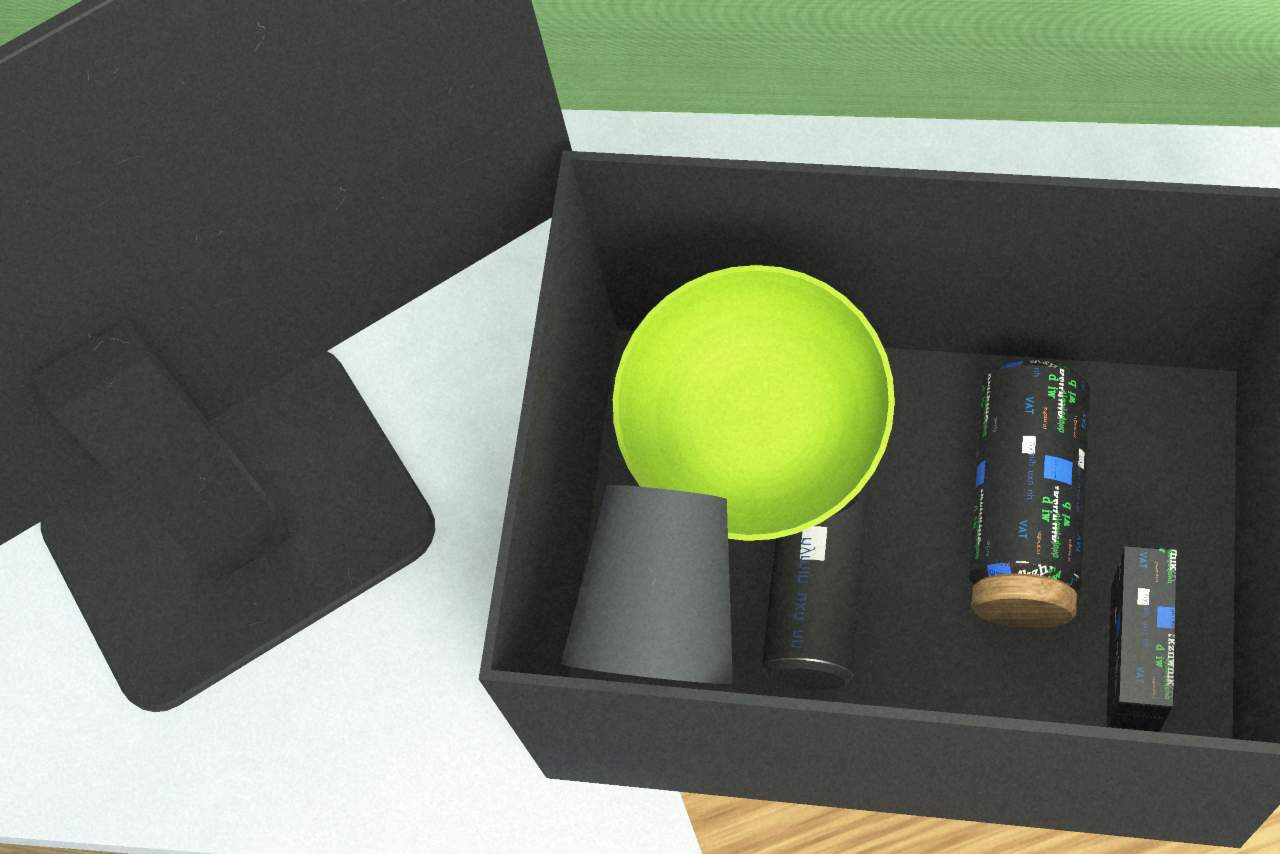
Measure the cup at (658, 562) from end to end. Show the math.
Actual size ≈ 9.3 cm
Opposite edges: (646, 676), (667, 489)
Size in pixels = sqrt((667 - 646)^2 + (676 - 489)^2) = 188 px
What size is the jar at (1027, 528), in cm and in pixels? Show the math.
Actual size ≈ 15.7 cm
Opposite edges: (1022, 627), (1038, 361)
Size in pixels = sqrt((1038 - 1022)^2 + (627 - 361)^2) = 266 px
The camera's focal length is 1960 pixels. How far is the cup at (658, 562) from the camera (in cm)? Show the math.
Depth = focal length * actual size / size in pixels = 1960 * 9.3 / 188 = 97.0 cm
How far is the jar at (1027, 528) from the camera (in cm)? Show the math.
Depth = focal length * actual size / size in pixels = 1960 * 15.7 / 266 = 115.7 cm
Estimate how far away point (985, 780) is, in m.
1.03
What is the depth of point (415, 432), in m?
1.26
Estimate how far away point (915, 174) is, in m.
1.05
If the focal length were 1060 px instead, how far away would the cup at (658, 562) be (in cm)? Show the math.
Depth = focal length * actual size / size in pixels = 1060 * 9.3 / 188 = 52.4 cm
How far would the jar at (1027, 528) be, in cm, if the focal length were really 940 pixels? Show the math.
Depth = focal length * actual size / size in pixels = 940 * 15.7 / 266 = 55.5 cm
